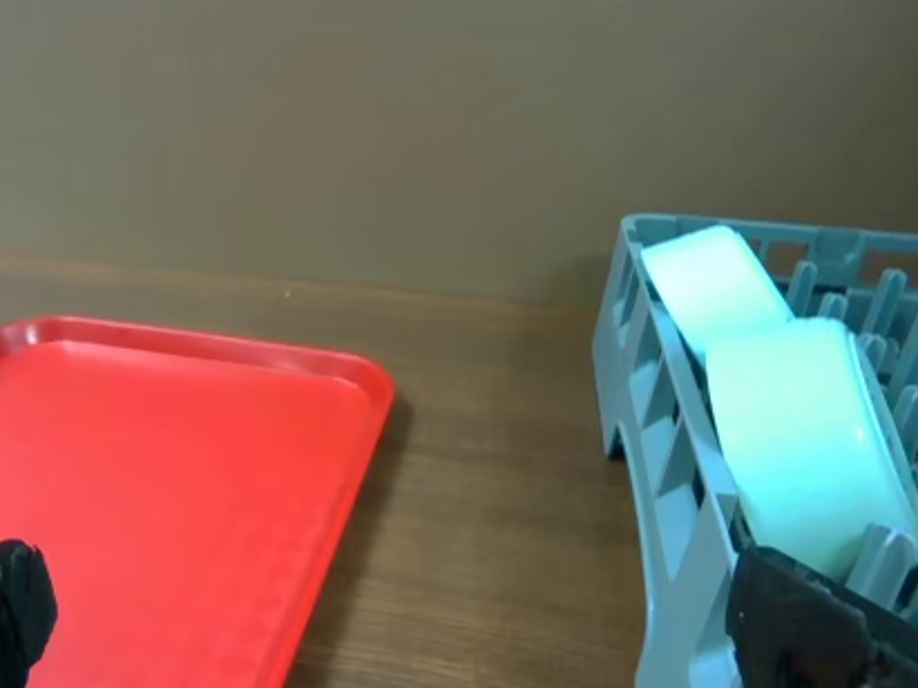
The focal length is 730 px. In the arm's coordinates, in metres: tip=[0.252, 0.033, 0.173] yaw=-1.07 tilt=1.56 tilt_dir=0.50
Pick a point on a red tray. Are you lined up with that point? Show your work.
Red tray: at (157, 450)
Going straight down, the gripper lands: below the picture
Error right in the picture: about -0.129 m
Error up in the picture: about 0.275 m
Picture right, in the arm's axes = (cos(yaw), sin(yaw)) = (cos(-1.07), sin(-1.07)) = (0.480, -0.877)
Picture up, in the arm's axes = (-sin(yaw), cos(yaw)) = (0.877, 0.480)
Move = error right * picture right + error up * picture up = -0.129 * (0.480, -0.877) + 0.275 * (0.877, 0.480) = (0.179, 0.245) m
New position = tip + move = (0.252, 0.033) + (0.179, 0.245) = (0.431, 0.278) m
Distance to move = sqrt(0.179^2 + 0.245^2) = 0.303 m
Lined up (within 0.02 m)? 0.303 >= 0.02, so no
